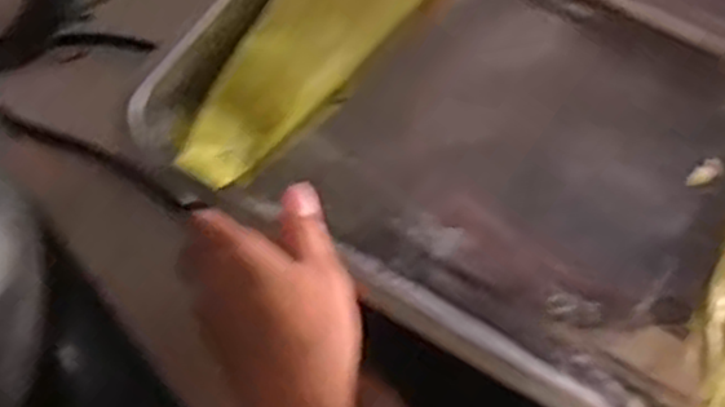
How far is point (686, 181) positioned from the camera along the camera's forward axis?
0.532 meters

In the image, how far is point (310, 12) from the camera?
0.560 meters

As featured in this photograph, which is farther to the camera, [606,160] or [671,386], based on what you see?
[606,160]

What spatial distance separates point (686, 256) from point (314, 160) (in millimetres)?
211

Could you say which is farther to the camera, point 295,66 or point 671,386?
point 295,66

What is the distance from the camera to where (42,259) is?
46.1cm

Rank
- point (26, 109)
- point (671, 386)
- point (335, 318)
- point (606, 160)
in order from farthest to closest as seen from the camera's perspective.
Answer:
point (26, 109) → point (606, 160) → point (671, 386) → point (335, 318)

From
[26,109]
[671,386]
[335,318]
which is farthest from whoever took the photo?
[26,109]

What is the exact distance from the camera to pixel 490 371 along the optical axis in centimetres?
44.3

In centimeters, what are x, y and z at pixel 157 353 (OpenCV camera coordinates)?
(-10.9, 8.0, 50.9)

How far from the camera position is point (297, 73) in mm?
556

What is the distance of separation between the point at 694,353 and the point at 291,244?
0.214 metres

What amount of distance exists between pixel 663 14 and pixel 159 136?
30.5 cm

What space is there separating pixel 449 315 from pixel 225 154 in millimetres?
148

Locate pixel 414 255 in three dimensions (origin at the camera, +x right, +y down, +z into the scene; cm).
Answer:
(2.8, 2.8, 51.9)

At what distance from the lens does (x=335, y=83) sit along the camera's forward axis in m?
0.555

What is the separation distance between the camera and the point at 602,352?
0.489m

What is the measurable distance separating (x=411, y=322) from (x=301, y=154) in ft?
0.460

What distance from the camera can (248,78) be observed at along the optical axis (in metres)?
0.537

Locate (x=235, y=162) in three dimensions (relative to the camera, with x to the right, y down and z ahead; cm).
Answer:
(-6.9, -2.3, 52.3)

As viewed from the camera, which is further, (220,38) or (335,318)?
(220,38)

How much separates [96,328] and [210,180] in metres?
0.103

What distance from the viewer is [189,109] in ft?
1.679
